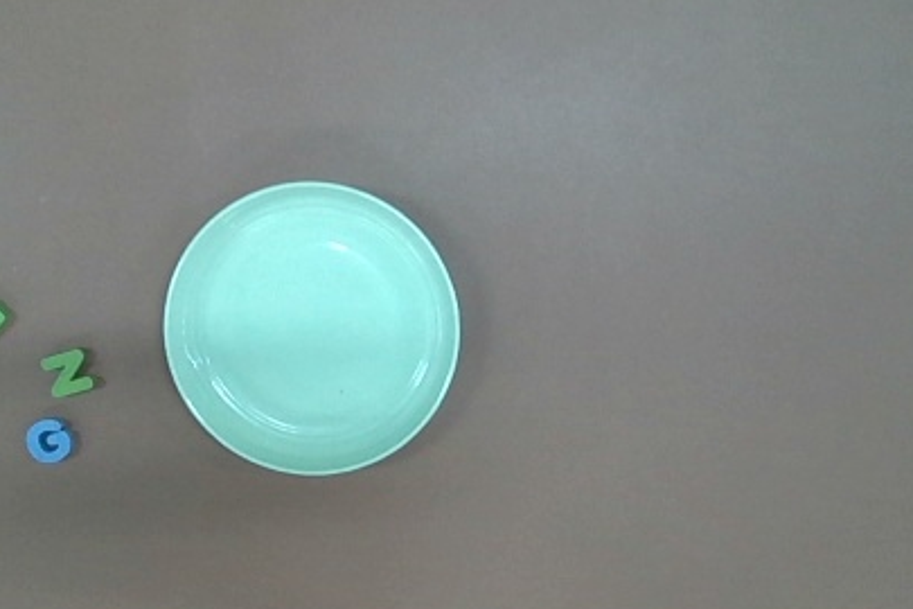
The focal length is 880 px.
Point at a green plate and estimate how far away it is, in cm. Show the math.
Position in the image: (312, 310)
Opposite edges: (165, 329), (458, 329)
Span in pixels = 458 - 165 = 293 px
Real span: about 19.7 cm
Depth = focal length * real span / span in pixels = 880 * 19.7 / 293 = 59.2 cm
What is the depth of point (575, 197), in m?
0.593
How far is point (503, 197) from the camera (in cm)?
59.3
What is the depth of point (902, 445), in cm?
62.0
